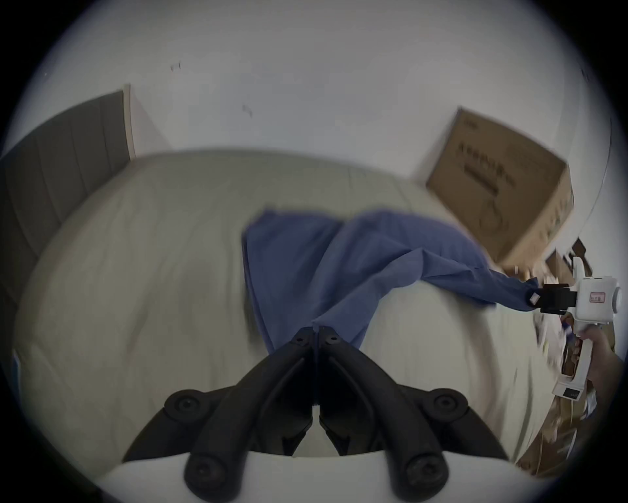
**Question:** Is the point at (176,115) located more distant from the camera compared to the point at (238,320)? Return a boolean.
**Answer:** True

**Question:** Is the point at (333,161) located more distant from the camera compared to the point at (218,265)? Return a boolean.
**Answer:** True

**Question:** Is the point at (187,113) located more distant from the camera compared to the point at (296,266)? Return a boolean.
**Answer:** True

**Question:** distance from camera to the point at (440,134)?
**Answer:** 64.7 centimetres

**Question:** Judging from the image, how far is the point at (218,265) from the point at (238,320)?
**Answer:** 8.7 centimetres

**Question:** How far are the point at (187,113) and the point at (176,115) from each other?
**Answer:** 5.9 centimetres

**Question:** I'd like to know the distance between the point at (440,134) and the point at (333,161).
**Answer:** 58.4 centimetres

